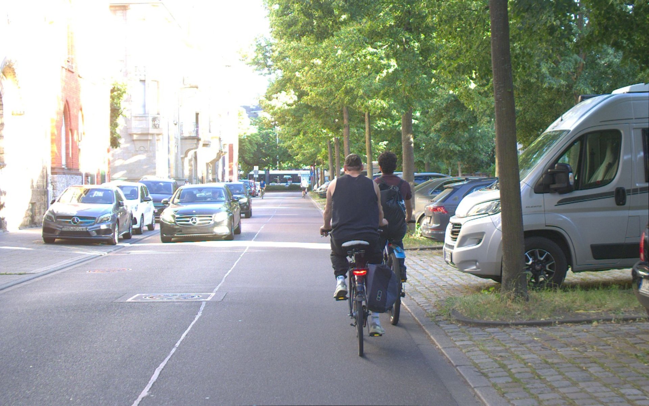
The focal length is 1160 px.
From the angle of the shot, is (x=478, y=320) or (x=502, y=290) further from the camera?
(x=502, y=290)

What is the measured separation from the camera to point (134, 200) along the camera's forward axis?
29341 millimetres

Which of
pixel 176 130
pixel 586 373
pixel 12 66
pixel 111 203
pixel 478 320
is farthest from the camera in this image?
pixel 176 130

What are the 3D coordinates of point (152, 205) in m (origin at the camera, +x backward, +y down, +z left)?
(-33.94, 0.18, 4.98)

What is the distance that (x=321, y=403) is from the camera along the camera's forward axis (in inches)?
309

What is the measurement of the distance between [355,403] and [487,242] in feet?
21.6

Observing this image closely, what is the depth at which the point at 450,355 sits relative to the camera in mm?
10083

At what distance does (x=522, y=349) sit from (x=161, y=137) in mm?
59443

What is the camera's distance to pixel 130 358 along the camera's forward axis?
967cm

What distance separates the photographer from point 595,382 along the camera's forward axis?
828cm

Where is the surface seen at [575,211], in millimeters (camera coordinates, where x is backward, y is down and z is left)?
(-13928, 153, -3040)

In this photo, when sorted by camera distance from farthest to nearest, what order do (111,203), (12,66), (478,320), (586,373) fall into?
(12,66) > (111,203) > (478,320) > (586,373)

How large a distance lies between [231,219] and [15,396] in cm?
2127

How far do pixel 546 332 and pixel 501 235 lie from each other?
126 inches

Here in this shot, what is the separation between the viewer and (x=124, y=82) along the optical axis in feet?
188

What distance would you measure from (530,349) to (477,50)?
5258 mm

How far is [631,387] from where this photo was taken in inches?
315

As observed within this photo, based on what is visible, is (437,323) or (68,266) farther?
(68,266)

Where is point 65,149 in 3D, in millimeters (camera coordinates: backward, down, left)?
(-38503, -1645, 8539)

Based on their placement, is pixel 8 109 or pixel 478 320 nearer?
pixel 478 320

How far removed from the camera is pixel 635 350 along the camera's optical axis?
375 inches

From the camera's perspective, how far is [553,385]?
324 inches

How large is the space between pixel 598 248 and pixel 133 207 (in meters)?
17.6
